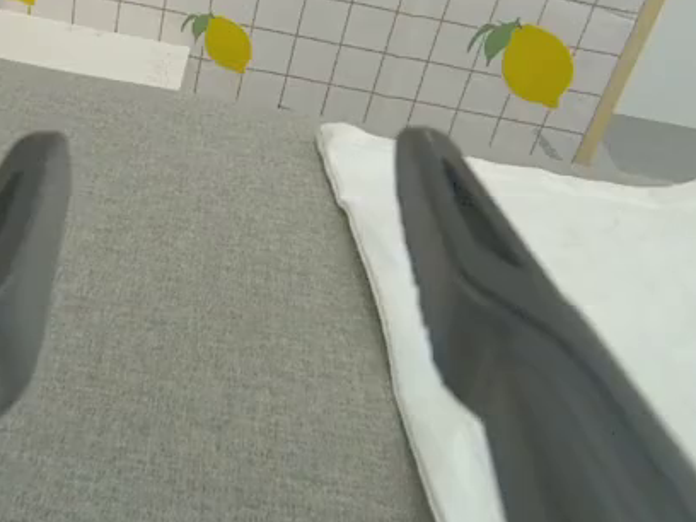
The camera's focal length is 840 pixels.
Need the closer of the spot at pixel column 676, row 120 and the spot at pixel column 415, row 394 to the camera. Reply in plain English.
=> In the comparison between the spot at pixel column 676, row 120 and the spot at pixel column 415, row 394, the closer to the camera is the spot at pixel column 415, row 394.
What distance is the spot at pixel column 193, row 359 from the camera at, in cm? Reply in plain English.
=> From where the picture was taken, the spot at pixel column 193, row 359 is about 27.1cm away.
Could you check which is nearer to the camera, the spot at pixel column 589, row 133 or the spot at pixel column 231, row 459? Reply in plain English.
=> Between the spot at pixel column 589, row 133 and the spot at pixel column 231, row 459, the one closer to the camera is the spot at pixel column 231, row 459.
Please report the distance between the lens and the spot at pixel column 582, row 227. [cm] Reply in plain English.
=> Along the camera's viewing axis, the spot at pixel column 582, row 227 is 39.1cm out.
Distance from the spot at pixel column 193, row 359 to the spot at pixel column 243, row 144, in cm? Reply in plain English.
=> Measured point to point, the spot at pixel column 243, row 144 and the spot at pixel column 193, row 359 are 14.2cm apart.
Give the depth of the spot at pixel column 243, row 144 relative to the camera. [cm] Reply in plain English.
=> The spot at pixel column 243, row 144 is at a depth of 38.5cm.
